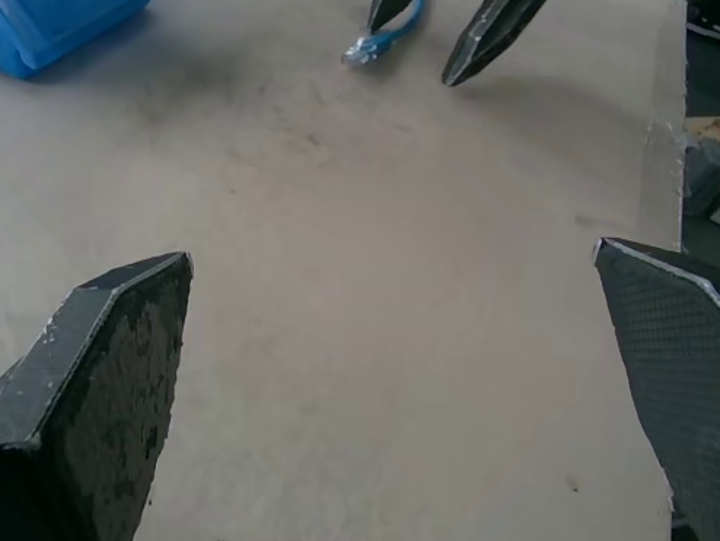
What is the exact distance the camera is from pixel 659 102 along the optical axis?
12.60 inches

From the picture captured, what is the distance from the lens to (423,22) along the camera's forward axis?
1.058 ft

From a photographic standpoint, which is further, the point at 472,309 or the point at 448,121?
the point at 448,121

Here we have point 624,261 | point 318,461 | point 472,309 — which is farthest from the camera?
point 472,309

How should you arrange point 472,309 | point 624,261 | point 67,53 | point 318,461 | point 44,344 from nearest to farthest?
point 44,344, point 624,261, point 318,461, point 472,309, point 67,53

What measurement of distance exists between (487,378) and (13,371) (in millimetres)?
148

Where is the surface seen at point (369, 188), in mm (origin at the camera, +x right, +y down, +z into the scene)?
(4, -33, 230)

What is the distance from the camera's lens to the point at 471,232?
22.6 cm

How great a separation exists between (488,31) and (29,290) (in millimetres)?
224

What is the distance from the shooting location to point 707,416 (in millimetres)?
72

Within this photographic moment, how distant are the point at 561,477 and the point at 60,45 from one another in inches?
9.43

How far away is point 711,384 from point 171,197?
0.177 metres

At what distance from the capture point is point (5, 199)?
7.50 inches

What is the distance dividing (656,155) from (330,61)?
16.9cm

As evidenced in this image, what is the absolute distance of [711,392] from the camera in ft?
0.233

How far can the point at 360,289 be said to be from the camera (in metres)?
0.198

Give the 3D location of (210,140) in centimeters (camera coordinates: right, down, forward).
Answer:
(-6.0, -5.2, 22.7)

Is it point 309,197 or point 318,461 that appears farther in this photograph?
point 309,197

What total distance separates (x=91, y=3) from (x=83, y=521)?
0.747 feet

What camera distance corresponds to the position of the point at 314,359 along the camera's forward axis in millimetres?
178

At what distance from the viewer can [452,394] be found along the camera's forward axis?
0.181 metres

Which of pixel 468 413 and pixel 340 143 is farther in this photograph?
pixel 340 143

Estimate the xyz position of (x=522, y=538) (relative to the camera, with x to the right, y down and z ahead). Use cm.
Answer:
(4.3, 7.2, 15.7)
